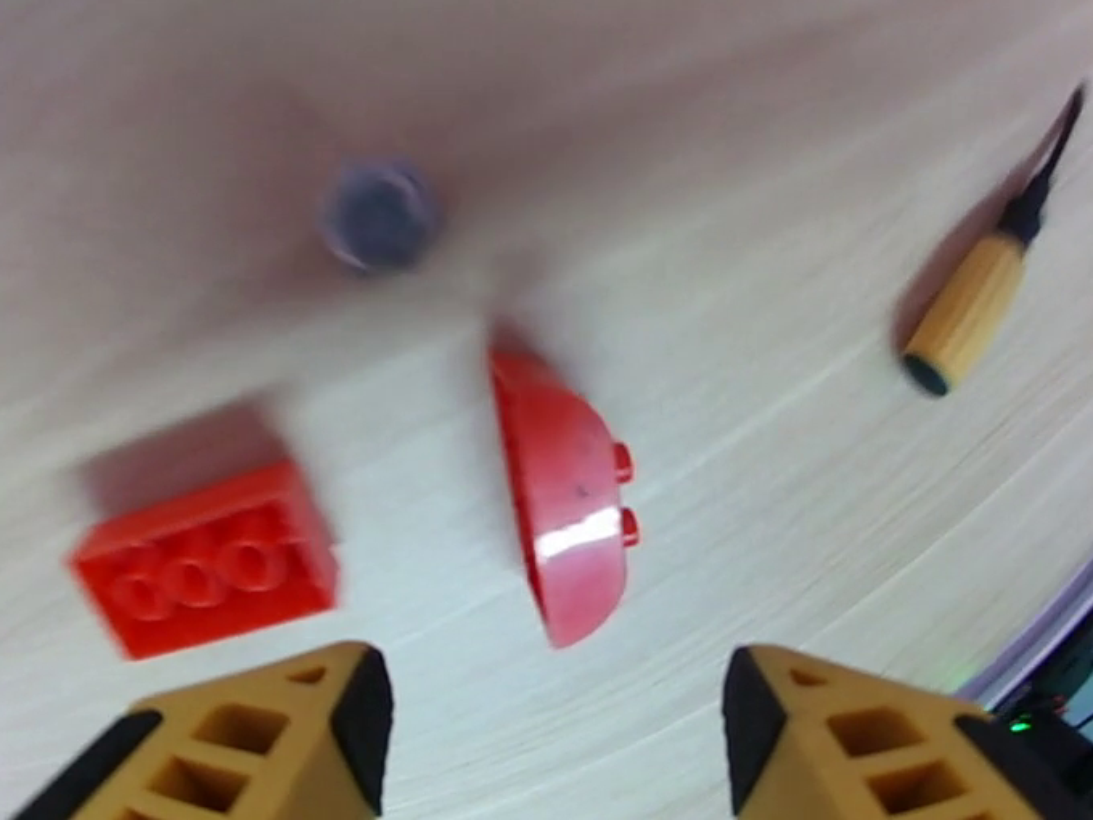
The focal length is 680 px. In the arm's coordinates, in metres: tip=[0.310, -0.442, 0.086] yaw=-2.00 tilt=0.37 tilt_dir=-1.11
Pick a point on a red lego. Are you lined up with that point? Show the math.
Red lego: at (227, 560)
Going straight down, the gripper lands at: (482, 484)
Error right in the picture ~ -0.062 m
Error up in the picture ~ -0.008 m
Picture right, in the arm's axes = (cos(yaw), sin(yaw)) = (cos(-2.00), sin(-2.00)) = (-0.416, -0.909)
Picture up, in the arm's axes = (-sin(yaw), cos(yaw)) = (0.909, -0.416)
Move = error right * picture right + error up * picture up = -0.062 * (-0.416, -0.909) + (-0.008) * (0.909, -0.416) = (0.019, 0.060) m
New position = tip + move = (0.310, -0.442) + (0.019, 0.060) = (0.329, -0.382) m
Distance to move = sqrt(0.019**2 + 0.060**2) = 0.063 m
Lined up (within 0.02 m)? 0.063 >= 0.02, so no
